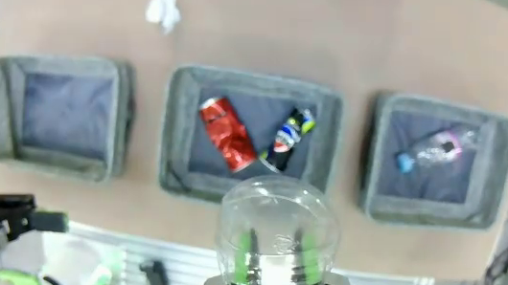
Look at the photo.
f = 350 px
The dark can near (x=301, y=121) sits 56.3 centimetres from the camera.
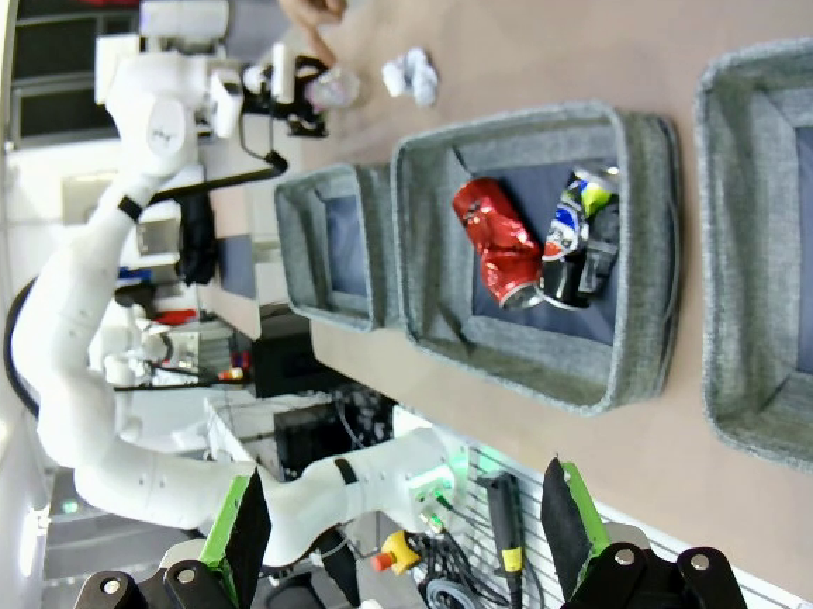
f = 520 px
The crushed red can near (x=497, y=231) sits 45.8 centimetres from the camera.
